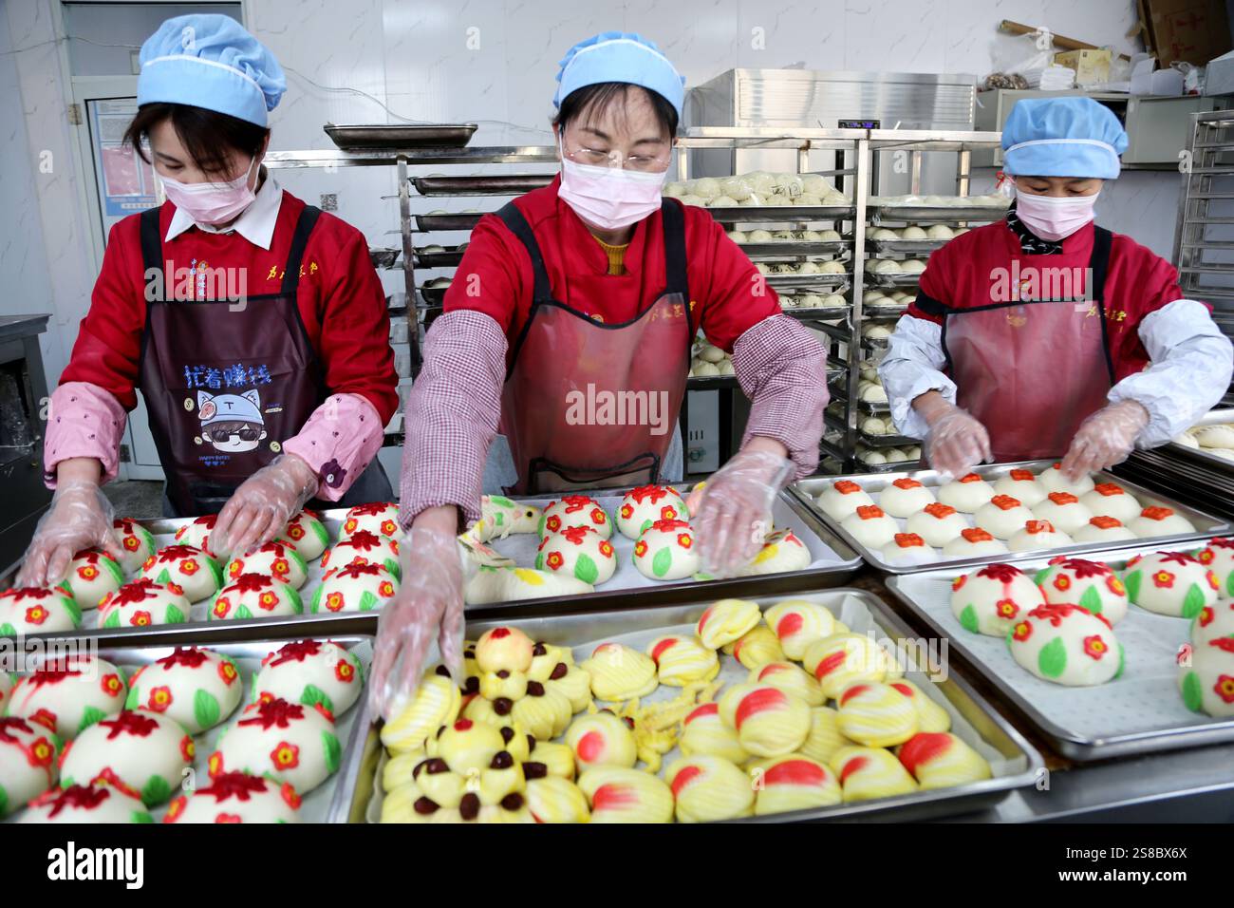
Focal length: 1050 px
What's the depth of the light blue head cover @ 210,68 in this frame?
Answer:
about 4.5 ft
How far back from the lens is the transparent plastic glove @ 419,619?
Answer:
about 3.4 ft
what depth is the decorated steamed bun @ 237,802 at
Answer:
about 2.9 ft
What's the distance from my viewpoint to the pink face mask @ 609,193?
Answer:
about 4.6 ft
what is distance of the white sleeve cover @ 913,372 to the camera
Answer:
about 5.7 ft
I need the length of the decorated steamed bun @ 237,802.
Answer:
about 0.4 ft
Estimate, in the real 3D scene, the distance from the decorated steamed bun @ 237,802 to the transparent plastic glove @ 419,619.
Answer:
about 0.7 ft
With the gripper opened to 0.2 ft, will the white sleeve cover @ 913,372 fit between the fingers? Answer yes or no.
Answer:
no
